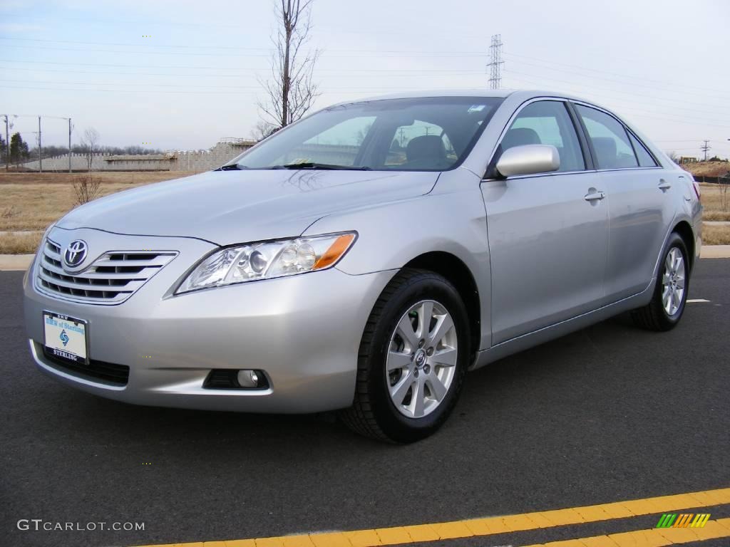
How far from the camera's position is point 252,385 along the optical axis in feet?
9.15

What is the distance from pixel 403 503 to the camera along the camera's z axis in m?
2.68

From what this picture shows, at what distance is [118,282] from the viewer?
2.83 metres

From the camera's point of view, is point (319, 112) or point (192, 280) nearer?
point (192, 280)

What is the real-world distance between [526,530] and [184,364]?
4.48 ft

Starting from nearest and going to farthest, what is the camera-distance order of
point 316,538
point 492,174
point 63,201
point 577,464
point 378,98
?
point 316,538 → point 577,464 → point 492,174 → point 378,98 → point 63,201

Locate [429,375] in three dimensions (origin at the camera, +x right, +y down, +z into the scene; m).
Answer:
(0.29, 0.46, 3.26)

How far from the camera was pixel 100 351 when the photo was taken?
2828mm

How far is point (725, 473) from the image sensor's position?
9.78ft

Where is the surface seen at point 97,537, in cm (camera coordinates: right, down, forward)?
(-89, 88, 242)

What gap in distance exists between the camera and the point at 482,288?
11.3 feet

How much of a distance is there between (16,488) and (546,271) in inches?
104

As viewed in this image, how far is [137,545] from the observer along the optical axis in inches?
93.4

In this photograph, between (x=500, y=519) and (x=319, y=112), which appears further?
(x=319, y=112)

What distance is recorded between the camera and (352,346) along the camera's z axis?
9.37 ft

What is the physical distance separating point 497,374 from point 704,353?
1560 mm

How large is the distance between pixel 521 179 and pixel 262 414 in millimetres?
1777

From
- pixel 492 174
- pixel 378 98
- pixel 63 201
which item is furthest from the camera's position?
pixel 63 201

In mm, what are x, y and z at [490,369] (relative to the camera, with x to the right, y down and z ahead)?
(768, 585, 4453)

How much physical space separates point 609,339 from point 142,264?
3.59 m

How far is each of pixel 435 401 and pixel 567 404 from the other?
0.90 m

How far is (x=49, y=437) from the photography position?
10.6ft

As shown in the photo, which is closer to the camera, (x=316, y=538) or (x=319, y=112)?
(x=316, y=538)
